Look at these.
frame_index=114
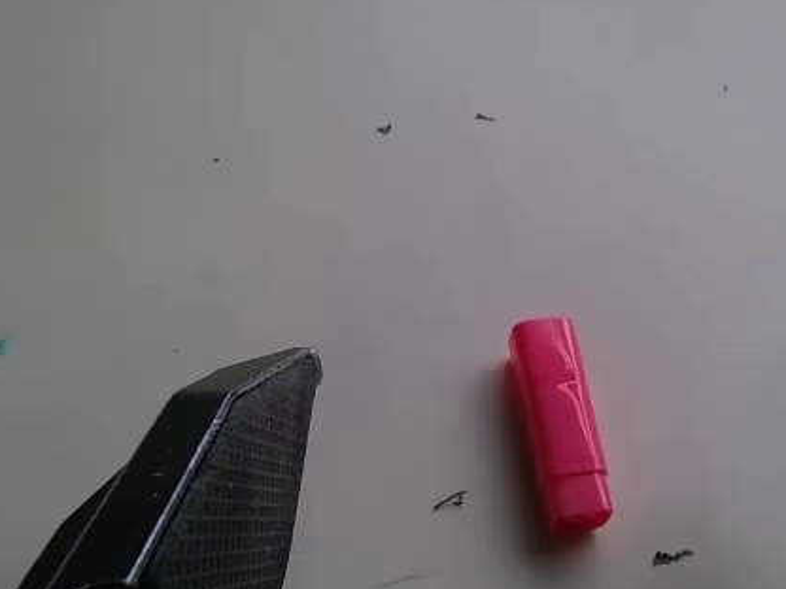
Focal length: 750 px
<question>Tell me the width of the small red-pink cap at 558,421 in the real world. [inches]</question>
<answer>Roughly 0.4 in</answer>
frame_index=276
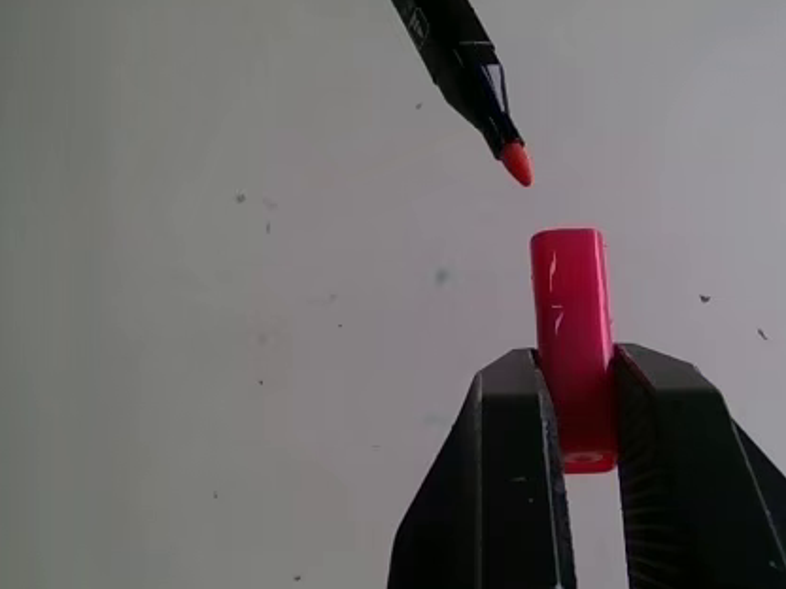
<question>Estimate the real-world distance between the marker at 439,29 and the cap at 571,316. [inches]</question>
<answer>Roughly 2.1 in</answer>
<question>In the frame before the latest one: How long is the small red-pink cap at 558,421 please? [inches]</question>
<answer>Roughly 1.3 in</answer>
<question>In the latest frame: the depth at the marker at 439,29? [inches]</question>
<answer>Roughly 4.6 in</answer>
